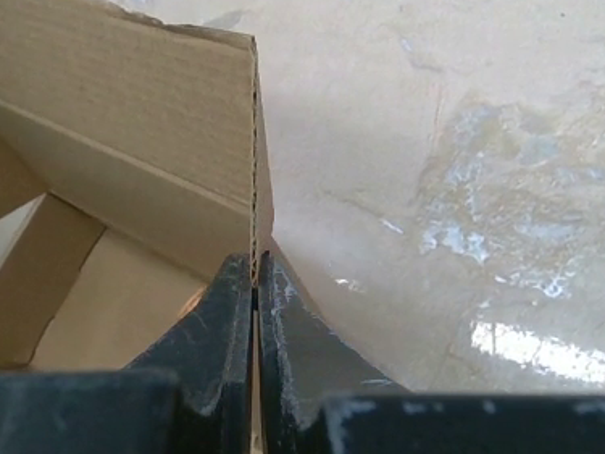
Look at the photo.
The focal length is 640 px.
* **the point at (x=458, y=301) z-depth:** 277 millimeters
* **camera range to the point at (x=8, y=307):** 317 millimeters
* **the point at (x=438, y=328) depth value:** 276 millimeters
* **the point at (x=339, y=26) to the point at (x=8, y=307) dist:** 230 millimeters
* **shallower of the point at (x=339, y=26) and the point at (x=475, y=214):** the point at (x=475, y=214)
* **distance from camera to the point at (x=375, y=235):** 300 millimeters
